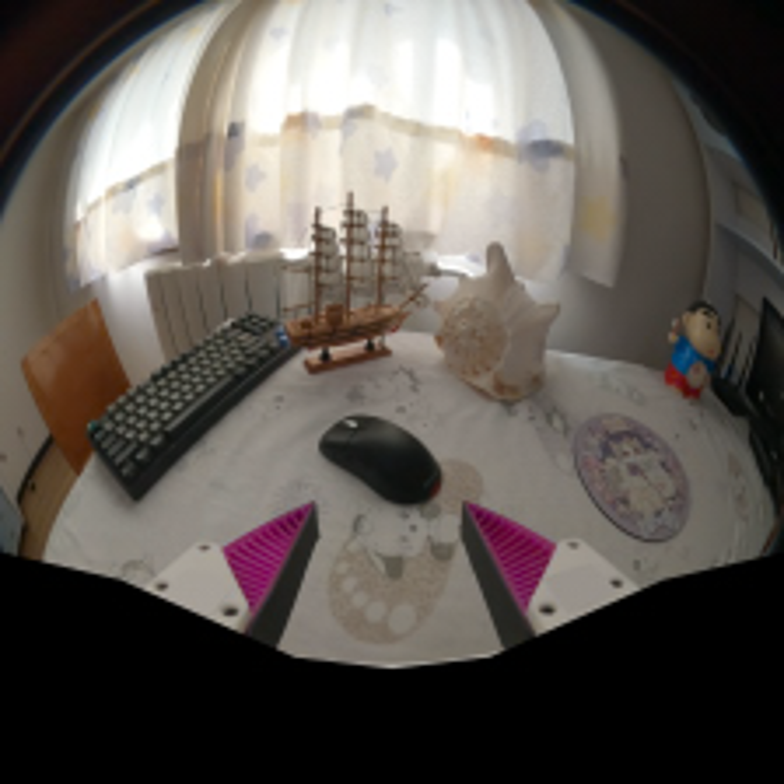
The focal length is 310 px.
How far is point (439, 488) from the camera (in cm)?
27.3
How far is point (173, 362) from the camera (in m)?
0.344
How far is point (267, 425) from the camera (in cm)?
32.4
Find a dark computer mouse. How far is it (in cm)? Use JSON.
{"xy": [379, 453], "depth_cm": 26.7}
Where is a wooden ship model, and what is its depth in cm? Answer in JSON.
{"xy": [362, 264], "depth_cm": 36.9}
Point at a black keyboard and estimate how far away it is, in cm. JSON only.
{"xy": [141, 435], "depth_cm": 23.8}
